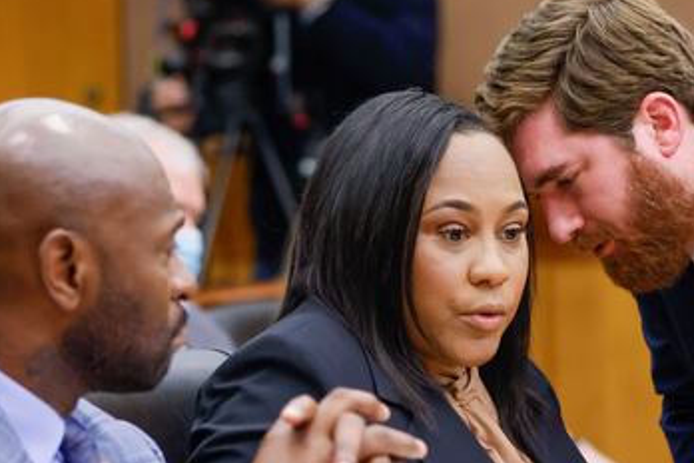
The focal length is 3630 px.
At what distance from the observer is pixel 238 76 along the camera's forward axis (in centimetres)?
1220

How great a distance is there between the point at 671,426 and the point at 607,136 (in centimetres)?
73

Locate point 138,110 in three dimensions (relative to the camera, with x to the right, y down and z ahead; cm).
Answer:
(-74, -43, 1282)

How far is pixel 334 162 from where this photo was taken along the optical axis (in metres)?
4.25

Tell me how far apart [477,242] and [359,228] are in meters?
0.14

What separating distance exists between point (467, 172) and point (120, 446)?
0.82 meters

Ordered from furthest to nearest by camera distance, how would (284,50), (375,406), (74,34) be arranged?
(74,34) > (284,50) > (375,406)

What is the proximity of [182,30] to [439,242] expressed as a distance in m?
8.10

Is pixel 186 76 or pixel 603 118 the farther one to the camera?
pixel 186 76

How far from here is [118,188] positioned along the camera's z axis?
119 inches

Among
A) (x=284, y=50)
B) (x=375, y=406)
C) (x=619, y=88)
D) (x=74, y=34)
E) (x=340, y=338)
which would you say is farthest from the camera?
(x=74, y=34)

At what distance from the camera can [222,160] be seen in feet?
42.3

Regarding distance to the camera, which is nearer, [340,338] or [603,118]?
[340,338]

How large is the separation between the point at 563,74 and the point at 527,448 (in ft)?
2.28

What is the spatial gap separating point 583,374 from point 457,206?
8499mm

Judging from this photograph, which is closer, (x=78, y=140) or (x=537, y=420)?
(x=78, y=140)

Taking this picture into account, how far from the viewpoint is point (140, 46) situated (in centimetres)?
1523

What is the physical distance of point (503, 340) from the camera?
453 centimetres

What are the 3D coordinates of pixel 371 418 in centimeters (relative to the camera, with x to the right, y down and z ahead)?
(2, 16, 304)

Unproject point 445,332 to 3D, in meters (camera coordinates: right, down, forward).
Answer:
(0.11, 0.12, 4.19)

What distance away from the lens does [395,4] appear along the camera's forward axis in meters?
12.7

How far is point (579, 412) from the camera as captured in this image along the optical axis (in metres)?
12.6

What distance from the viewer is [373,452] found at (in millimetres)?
2968
